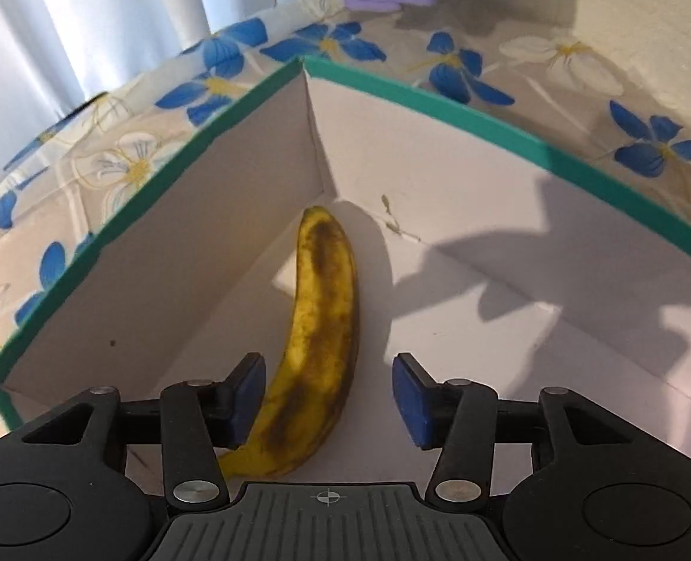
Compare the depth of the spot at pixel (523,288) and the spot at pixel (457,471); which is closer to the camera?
The spot at pixel (457,471) is nearer the lens.
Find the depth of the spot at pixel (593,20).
About 0.327 metres from the camera.
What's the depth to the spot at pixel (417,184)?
Approximately 0.230 metres.
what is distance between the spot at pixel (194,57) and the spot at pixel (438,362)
Best guess: 0.336 metres.
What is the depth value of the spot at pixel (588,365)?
0.223 metres from the camera.
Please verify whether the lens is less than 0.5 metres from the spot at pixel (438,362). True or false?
true
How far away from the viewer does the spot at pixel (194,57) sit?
Approximately 0.357 metres.
